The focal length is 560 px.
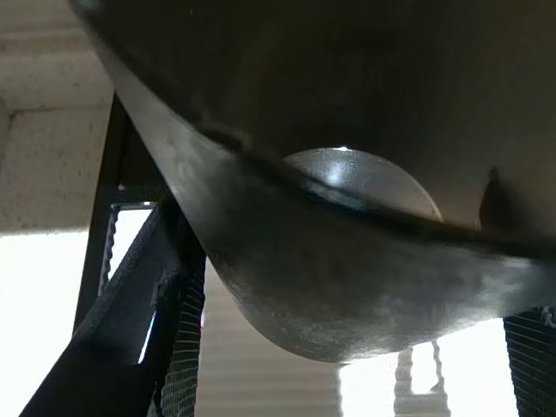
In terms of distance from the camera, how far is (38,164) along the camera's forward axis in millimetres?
315

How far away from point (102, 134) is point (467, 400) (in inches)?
9.24

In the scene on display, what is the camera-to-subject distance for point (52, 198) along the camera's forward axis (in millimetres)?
303

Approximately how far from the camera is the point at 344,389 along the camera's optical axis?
221mm

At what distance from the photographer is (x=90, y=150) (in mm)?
316

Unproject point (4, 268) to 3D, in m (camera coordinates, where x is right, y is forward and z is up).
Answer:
(-0.138, 0.286, -0.031)

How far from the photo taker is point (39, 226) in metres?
0.30

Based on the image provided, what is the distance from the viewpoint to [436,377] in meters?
0.21

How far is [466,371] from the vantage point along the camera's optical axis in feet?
0.70

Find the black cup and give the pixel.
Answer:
(440, 82)

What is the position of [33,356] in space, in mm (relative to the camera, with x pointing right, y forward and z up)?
(-114, 262, -69)

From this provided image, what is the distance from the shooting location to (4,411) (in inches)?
9.87

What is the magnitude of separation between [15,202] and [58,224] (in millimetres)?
30

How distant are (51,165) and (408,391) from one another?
223mm

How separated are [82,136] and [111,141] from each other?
96mm
